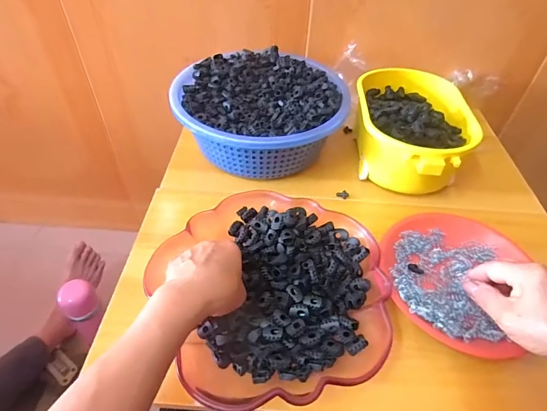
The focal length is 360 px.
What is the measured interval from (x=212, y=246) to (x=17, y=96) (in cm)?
73.7

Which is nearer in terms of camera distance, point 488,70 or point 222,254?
point 222,254

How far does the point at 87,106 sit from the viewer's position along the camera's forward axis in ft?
2.620

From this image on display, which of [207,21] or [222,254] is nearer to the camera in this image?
[222,254]

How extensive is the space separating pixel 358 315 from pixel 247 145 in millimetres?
260

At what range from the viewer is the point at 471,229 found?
489mm

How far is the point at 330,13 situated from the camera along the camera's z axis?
638 mm

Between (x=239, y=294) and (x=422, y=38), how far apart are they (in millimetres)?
623

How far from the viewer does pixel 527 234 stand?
50.7 centimetres

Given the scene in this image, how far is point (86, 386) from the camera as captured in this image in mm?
236

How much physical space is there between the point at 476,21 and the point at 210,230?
2.060ft

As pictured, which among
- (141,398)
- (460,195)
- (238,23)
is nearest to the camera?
(141,398)

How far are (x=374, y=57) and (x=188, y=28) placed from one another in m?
0.366

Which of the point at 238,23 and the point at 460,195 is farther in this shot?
the point at 238,23

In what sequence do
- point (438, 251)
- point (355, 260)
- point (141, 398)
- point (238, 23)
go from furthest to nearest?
point (238, 23) → point (438, 251) → point (355, 260) → point (141, 398)

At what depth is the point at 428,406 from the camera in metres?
0.374

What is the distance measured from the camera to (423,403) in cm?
37.5

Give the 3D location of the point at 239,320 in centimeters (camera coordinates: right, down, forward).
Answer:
(-3.7, 12.3, 38.1)

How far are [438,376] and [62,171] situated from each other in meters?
0.994

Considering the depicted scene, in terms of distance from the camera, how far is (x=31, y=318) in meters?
1.292

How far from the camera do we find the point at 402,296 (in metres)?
0.407

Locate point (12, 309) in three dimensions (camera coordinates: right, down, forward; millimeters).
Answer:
(-905, 362, 1233)

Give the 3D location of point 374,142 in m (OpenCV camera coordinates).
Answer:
(0.143, -0.089, 0.505)
